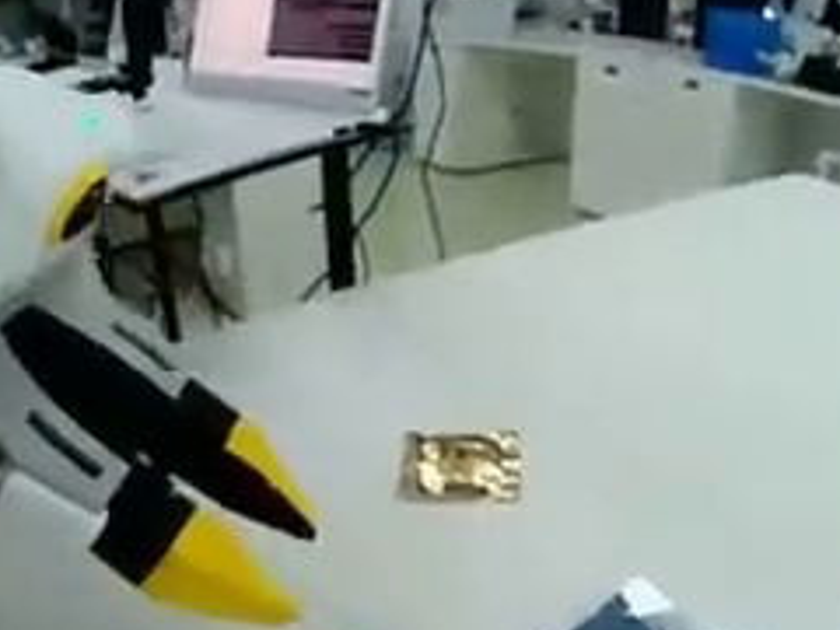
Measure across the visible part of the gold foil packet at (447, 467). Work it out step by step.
Actual size ~ 6.4 cm
Edges: (404, 467), (519, 467)
Apparent size = 519 - 404 = 115 px
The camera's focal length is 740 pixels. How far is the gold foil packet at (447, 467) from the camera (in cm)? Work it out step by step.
Depth = focal length * actual size / apparent size = 740 * 6.4 / 115 = 41.2 cm
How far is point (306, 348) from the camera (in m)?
0.533
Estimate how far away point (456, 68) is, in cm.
347.2
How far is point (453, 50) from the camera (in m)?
3.434
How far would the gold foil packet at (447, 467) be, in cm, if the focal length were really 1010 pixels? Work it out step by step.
Depth = focal length * actual size / apparent size = 1010 * 6.4 / 115 = 56.2 cm
